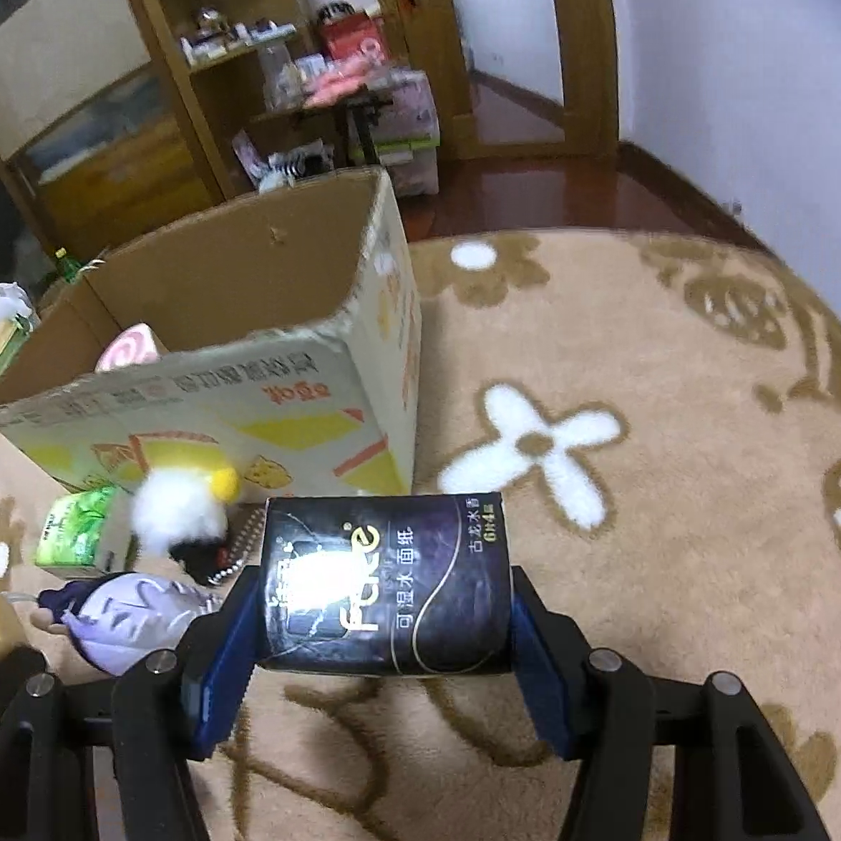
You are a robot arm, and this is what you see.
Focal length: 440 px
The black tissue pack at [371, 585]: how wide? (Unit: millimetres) I'd estimate 60 mm.
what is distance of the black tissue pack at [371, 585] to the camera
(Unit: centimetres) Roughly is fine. About 10 cm.
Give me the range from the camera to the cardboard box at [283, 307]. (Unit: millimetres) The cardboard box at [283, 307] sits about 283 mm away.
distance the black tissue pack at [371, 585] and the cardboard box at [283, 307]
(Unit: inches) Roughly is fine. About 9 in.
